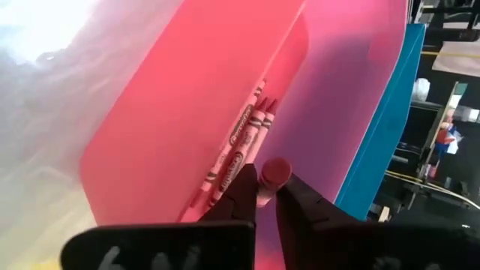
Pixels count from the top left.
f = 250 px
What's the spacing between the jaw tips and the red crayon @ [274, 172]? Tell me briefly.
Close to 16 millimeters.
